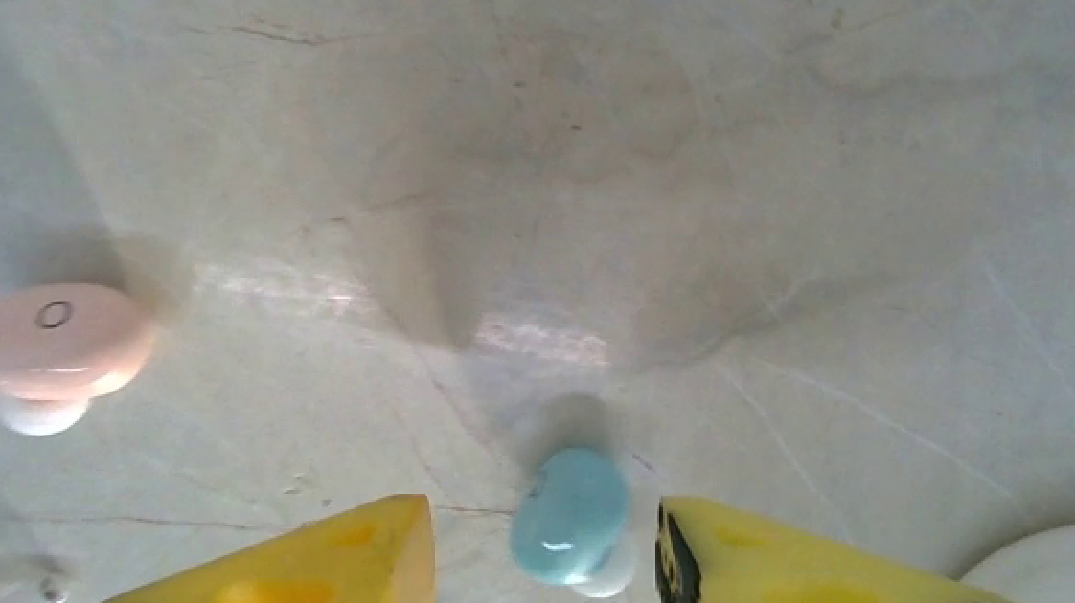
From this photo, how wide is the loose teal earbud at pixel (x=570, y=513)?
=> About 1.7 centimetres, judging by the image.
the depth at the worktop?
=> I'd estimate 8.9 centimetres.
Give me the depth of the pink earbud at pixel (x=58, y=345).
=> It's roughly 9.9 centimetres from the lens.
